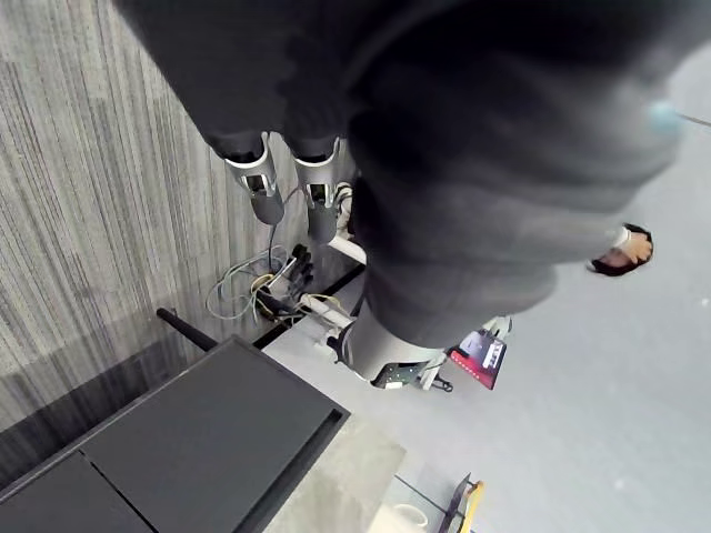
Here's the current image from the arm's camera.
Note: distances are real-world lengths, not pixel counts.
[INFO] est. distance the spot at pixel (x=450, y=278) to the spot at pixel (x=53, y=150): 81.9 cm
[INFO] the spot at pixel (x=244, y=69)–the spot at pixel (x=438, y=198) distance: 4.5 cm
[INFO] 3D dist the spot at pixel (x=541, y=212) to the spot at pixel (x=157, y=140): 90.4 cm
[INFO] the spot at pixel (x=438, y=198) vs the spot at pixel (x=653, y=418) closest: the spot at pixel (x=438, y=198)
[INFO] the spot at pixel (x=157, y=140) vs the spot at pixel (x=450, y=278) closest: the spot at pixel (x=450, y=278)
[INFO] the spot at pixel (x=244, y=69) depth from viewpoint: 6.3 cm
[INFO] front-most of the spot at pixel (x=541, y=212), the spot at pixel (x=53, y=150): the spot at pixel (x=541, y=212)
